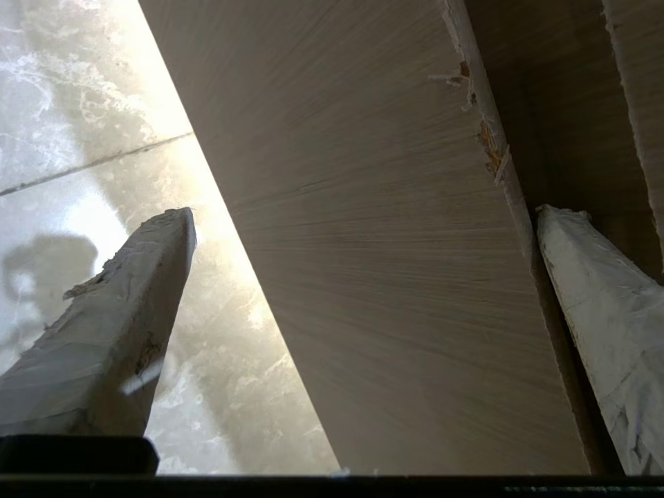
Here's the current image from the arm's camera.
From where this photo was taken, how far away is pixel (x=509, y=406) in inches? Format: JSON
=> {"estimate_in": 5.9}
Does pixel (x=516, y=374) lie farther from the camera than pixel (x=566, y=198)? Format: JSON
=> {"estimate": true}
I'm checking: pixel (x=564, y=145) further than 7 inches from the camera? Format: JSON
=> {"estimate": false}
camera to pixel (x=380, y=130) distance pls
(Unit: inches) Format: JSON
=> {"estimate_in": 5.9}
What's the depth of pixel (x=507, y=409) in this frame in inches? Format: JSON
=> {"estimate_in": 5.9}
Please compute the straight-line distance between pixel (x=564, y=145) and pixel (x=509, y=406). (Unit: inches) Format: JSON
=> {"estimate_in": 3.4}
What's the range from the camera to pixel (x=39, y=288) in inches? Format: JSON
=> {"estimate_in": 18.5}
